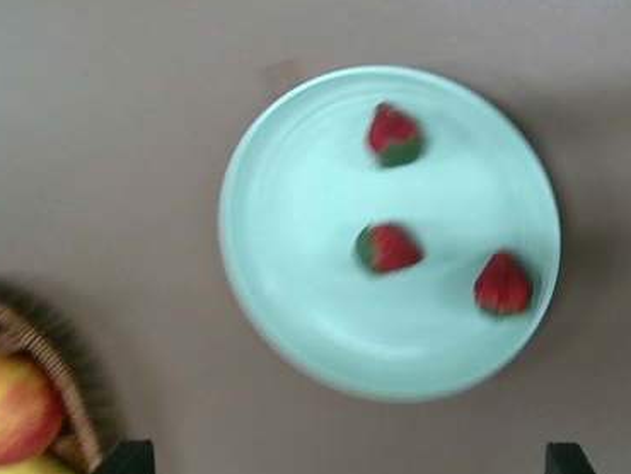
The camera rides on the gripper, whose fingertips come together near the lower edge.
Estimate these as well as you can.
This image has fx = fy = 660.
[request] right shift needed to reach the wicker basket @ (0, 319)? Return a boolean.
[reply] false
[request] Along the approach direction, how far must the gripper still advance to reach the strawberry @ (503, 289)? Report lengths in mm. Use a full sentence.
[reply] In the gripper's forward direction, the gap from the tips to the strawberry @ (503, 289) measures 197 millimetres.
[request] Say whether the strawberry @ (503, 289) is left of the gripper. Return a boolean.
[reply] false
